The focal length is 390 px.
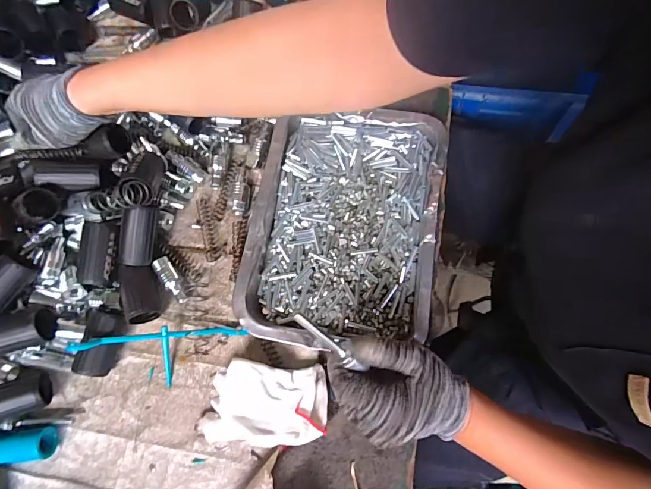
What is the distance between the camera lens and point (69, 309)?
0.40 metres

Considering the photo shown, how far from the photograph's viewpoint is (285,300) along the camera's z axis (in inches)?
15.46

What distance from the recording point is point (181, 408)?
0.39 metres

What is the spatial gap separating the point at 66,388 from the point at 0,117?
1.037 feet

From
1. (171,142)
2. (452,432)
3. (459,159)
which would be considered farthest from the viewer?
(459,159)

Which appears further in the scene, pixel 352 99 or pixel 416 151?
pixel 416 151

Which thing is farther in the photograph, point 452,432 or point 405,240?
point 405,240

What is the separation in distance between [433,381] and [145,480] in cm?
29.1

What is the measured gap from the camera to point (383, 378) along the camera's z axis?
0.31 m

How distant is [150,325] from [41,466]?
168 mm

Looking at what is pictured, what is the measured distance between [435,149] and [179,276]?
0.30 m

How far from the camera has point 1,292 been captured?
374 mm

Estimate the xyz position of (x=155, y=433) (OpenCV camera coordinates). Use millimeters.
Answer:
(-168, 187, 385)

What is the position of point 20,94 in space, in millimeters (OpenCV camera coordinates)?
(-300, -148, 383)

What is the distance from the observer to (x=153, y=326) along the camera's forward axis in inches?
16.27

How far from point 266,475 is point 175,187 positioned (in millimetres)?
305

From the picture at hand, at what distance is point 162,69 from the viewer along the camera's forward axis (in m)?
0.34

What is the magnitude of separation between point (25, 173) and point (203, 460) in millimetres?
354

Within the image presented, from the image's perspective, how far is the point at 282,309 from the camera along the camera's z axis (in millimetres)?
392

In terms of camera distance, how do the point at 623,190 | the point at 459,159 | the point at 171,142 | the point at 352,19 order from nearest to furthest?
the point at 623,190, the point at 352,19, the point at 171,142, the point at 459,159

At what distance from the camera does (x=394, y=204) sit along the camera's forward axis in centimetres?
40.7

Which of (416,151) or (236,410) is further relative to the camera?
(416,151)

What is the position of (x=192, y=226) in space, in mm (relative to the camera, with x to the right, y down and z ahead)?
(-147, -20, 432)
